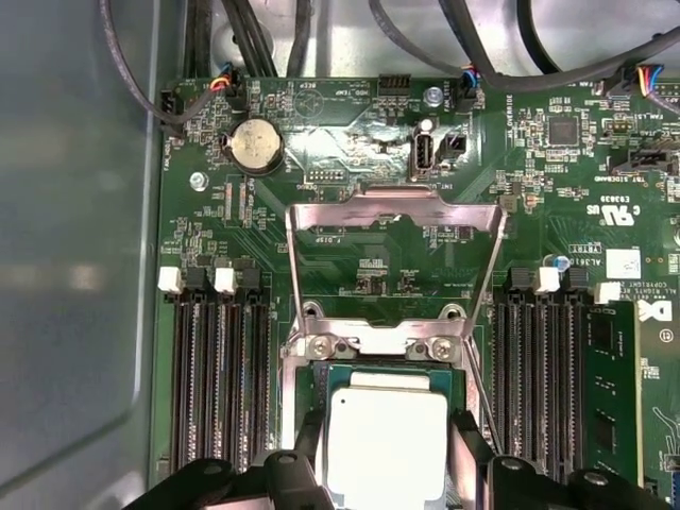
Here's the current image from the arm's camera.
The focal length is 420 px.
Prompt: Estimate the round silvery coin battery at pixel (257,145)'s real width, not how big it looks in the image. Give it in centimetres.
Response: It measures about 2.2 centimetres.

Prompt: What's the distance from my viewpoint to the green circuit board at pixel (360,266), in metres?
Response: Roughly 0.166 metres from the viewpoint.

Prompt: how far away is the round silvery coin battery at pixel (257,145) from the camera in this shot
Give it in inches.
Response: Its depth is about 6.5 inches.

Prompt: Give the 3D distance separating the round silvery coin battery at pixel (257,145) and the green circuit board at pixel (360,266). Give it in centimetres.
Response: About 6.3 centimetres apart.

